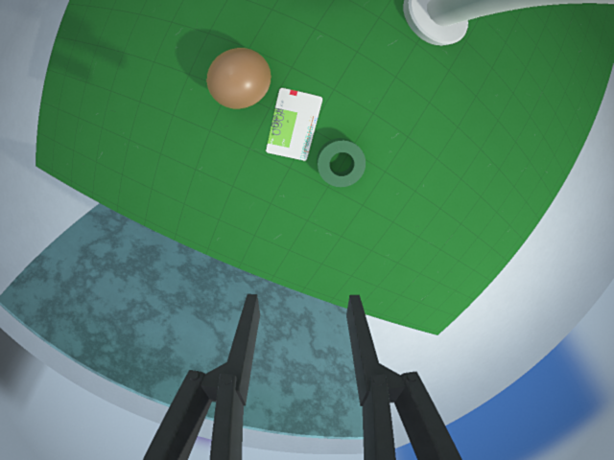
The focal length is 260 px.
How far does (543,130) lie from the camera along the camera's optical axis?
29.7 centimetres

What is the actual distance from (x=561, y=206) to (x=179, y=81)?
195.3cm

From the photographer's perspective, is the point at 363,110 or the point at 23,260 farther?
the point at 23,260

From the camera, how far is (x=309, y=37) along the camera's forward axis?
0.818 ft

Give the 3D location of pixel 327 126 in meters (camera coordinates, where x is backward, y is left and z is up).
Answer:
(-0.307, -0.026, 0.132)

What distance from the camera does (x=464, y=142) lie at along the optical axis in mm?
317

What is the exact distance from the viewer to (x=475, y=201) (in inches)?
14.43

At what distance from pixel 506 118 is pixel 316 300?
737mm

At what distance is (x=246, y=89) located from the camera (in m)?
0.225

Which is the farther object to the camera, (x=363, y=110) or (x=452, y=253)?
(x=452, y=253)

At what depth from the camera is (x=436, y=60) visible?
10.23 inches

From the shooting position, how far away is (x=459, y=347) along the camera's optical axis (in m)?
1.673

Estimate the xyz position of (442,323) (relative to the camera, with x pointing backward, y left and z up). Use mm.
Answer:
(-522, -320, -221)

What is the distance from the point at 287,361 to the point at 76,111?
68.3cm

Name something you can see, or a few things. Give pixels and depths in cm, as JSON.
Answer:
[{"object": "card", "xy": [294, 124], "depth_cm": 30.4}, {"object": "ball", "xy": [238, 78], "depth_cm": 21.4}]

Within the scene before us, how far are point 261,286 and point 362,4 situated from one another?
2.392ft

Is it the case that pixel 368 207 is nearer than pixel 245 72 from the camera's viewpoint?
No

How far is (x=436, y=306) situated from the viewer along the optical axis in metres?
0.487
